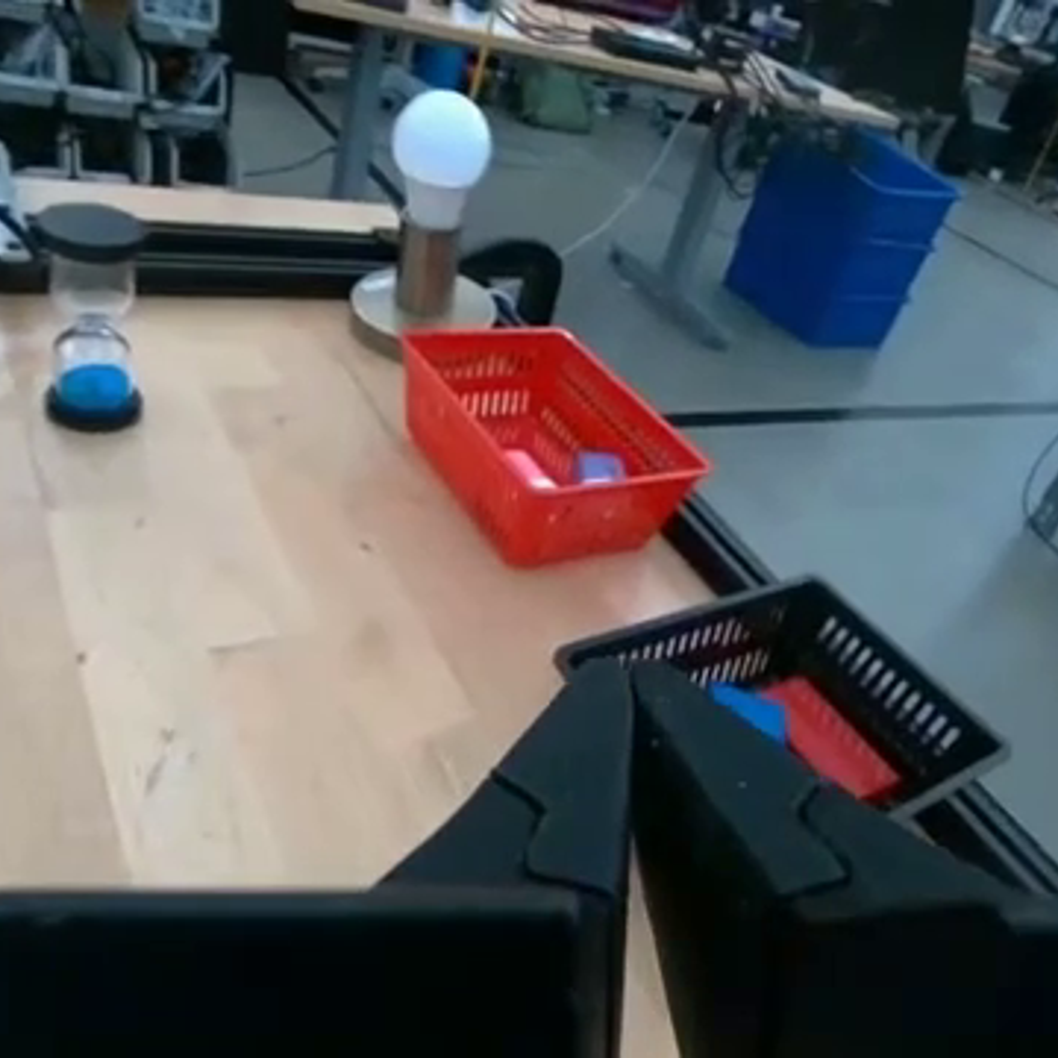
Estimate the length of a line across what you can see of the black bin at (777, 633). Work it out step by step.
True size ≈ 13.9 cm
Edges: (668, 617), (1000, 759)
Size in pixels = √((1000 - 668)² + (759 - 617)²) = 361 px
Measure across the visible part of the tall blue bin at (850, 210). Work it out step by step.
True size ≈ 60.2 cm
Edges: (755, 194), (916, 275)
Size in pixels = √((916 - 755)² + (275 - 194)²) = 180 px
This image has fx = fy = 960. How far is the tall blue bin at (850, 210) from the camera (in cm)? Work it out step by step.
Distance from the camera = focal length × true size / size in pixels = 960 × 60.2 / 180 = 321.1 cm
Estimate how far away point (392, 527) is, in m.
0.473
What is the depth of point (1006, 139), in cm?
559.2
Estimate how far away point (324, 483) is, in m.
0.487
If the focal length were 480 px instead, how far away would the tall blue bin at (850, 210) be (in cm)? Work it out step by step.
Distance from the camera = focal length × true size / size in pixels = 480 × 60.2 / 180 = 160.5 cm
